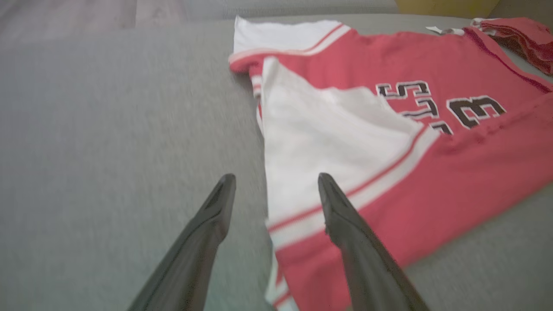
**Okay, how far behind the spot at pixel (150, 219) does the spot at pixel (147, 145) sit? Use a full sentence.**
Taking the spot at pixel (150, 219) as the reference, the spot at pixel (147, 145) is farther away by 26 mm.

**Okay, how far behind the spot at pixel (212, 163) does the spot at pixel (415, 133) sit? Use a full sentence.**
Taking the spot at pixel (212, 163) as the reference, the spot at pixel (415, 133) is farther away by 26 mm.

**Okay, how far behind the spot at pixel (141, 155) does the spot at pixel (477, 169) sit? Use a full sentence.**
Taking the spot at pixel (141, 155) as the reference, the spot at pixel (477, 169) is farther away by 27 mm.

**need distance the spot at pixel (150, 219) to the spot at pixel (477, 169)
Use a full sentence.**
The distance from the spot at pixel (150, 219) to the spot at pixel (477, 169) is 255 mm.

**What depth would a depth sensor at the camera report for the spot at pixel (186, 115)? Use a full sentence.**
The spot at pixel (186, 115) lies at roughly 171 mm from the camera.

